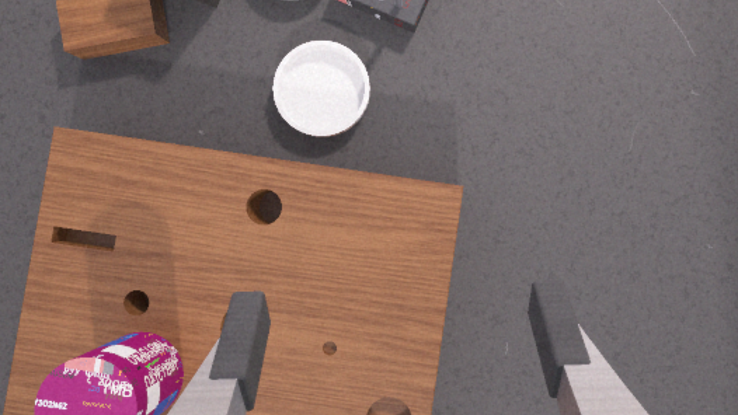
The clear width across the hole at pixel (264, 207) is 0.7 inches.
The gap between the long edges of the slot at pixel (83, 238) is 0.3 inches.
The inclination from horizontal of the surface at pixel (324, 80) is 0°.
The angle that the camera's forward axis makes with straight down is 4°.
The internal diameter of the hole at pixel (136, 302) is 0.5 inches.
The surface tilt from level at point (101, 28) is 0°.
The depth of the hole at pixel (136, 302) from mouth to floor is 0.9 inches.
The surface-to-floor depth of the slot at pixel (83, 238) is 0.5 inches.
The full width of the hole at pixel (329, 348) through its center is 0.3 inches.
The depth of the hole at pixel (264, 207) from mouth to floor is 1.0 inches.
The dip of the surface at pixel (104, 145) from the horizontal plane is 0°.
